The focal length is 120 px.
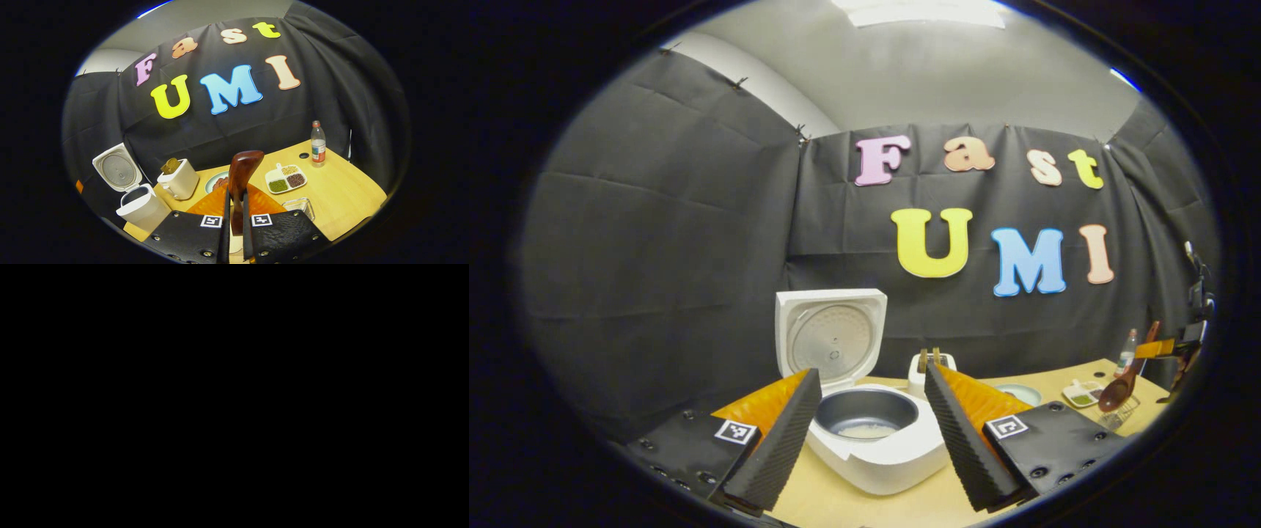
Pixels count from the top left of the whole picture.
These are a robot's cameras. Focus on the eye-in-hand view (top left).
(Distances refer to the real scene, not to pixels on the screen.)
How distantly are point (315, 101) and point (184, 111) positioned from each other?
0.909 m

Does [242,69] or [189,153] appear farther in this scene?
[189,153]

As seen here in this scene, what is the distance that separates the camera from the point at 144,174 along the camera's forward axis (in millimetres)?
816

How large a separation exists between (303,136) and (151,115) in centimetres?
116.1

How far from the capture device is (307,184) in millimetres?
343

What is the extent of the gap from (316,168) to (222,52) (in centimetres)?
96.4

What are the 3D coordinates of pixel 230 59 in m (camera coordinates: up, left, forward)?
(0.574, 0.037, 0.655)

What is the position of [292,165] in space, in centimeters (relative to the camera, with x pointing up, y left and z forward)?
(-16.3, -25.6, 48.1)

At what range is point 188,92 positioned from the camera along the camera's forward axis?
72.0 cm

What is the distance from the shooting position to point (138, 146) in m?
0.780

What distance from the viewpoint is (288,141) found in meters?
0.752

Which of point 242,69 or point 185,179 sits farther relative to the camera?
point 242,69

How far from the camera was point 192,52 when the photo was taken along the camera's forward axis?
25.32 inches

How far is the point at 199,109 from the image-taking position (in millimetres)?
748

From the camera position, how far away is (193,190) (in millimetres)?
523

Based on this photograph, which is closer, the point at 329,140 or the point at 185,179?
the point at 185,179

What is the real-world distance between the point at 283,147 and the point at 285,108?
0.302 m
